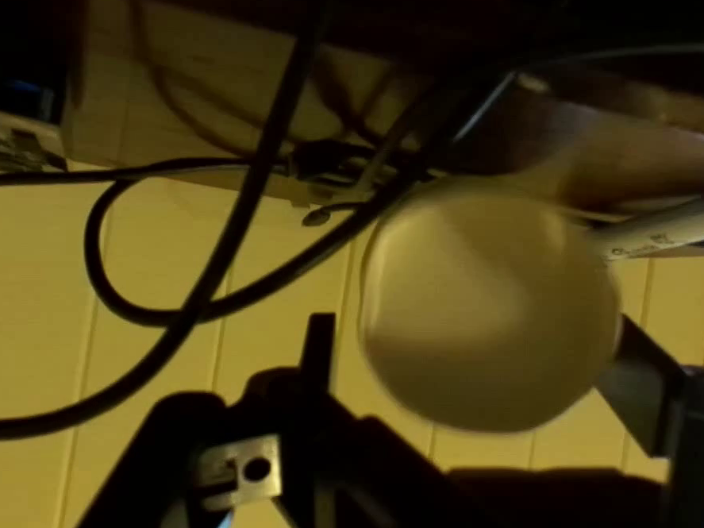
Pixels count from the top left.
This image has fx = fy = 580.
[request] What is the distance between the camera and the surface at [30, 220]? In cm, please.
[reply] I'd estimate 37.1 cm.
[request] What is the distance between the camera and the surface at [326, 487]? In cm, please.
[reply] I'd estimate 9.7 cm.
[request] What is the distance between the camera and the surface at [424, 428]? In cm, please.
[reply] I'd estimate 44.4 cm.
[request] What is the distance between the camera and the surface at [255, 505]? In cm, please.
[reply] I'd estimate 41.6 cm.
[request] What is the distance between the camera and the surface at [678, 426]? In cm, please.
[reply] I'd estimate 9.9 cm.
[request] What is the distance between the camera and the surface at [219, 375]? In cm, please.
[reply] I'd estimate 40.5 cm.
